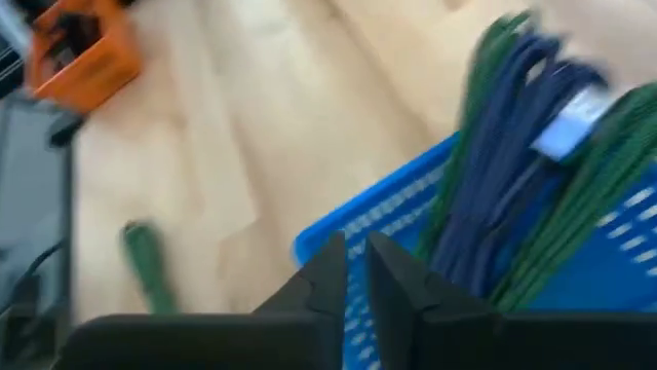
- If you stood in front of the camera facing into its lens, which hand would be on the side of the blue slotted basket at (606, 281): left or right?
- left
- If the arm reached for the image centre instead of the orange basket at (80, 85), which way would it need to shift to reach the orange basket at (80, 85), left or right?
- left
